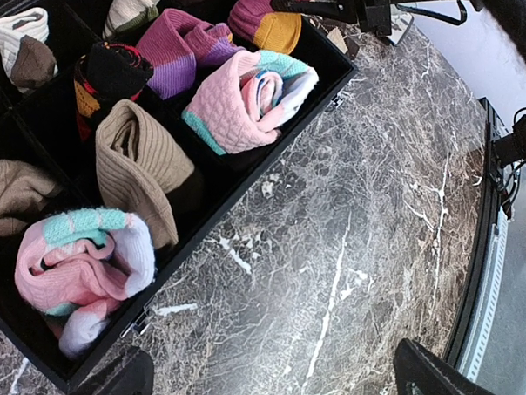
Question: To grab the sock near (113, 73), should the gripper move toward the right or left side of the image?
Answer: Left.

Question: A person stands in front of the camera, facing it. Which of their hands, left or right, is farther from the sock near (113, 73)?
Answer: Left.

